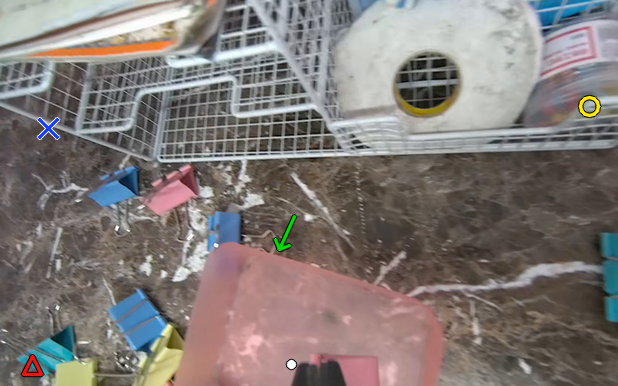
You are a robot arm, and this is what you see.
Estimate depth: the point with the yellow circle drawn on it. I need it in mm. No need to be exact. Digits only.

162

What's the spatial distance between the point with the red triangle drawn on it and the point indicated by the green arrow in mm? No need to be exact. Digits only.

298

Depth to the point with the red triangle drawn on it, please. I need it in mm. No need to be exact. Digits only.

339

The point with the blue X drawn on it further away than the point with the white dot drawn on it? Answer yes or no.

yes

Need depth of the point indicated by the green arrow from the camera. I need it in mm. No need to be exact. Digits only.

285

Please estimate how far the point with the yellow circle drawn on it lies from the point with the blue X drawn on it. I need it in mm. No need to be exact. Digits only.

572

